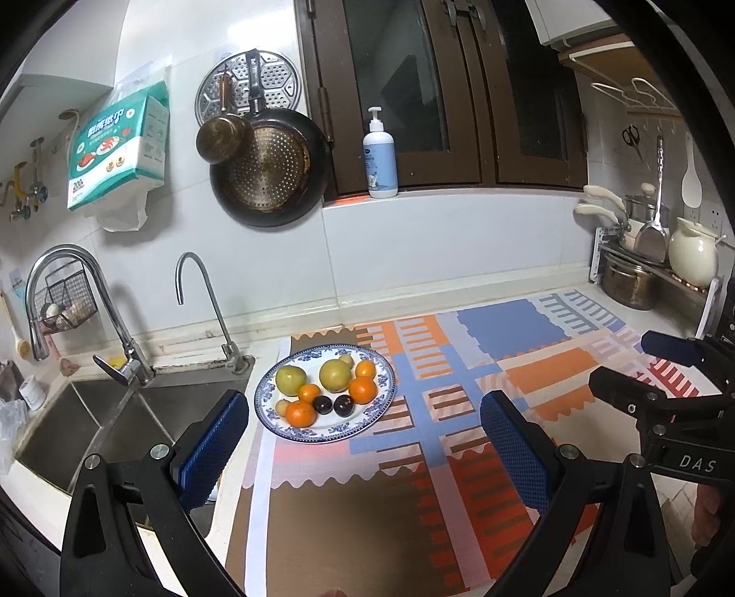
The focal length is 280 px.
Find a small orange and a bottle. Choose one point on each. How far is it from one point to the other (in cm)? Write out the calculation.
Small orange: at (299, 413), depth ~ 34.6 cm
Bottle: at (379, 146), depth ~ 46.2 cm
Offset in the image plane ~ 45.6 cm
Depth offset = 46.2 - 34.6 = 11.6 cm
Total distance = sqrt(offset in the image plane**2 + depth offset**2) = sqrt(45.6**2 + 11.6**2) = 47.1 cm
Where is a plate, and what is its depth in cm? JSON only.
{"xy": [330, 428], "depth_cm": 34.7}
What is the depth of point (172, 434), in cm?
37.5
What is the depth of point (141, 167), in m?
0.32
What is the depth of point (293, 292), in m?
0.57
